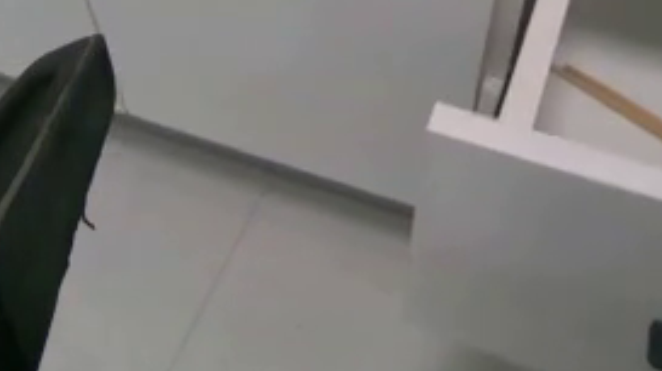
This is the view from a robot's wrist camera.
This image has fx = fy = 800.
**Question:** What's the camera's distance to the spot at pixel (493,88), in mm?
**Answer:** I'd estimate 610 mm.

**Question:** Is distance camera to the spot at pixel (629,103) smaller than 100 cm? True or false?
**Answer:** True

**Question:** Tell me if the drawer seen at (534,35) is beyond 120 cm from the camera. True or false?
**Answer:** False

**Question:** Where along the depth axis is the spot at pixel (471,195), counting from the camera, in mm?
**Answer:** Somewhere near 386 mm.

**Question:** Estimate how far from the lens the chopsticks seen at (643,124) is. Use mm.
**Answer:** I'd say 550 mm.

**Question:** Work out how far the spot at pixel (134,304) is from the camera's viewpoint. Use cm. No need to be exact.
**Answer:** 85 cm, roughly.

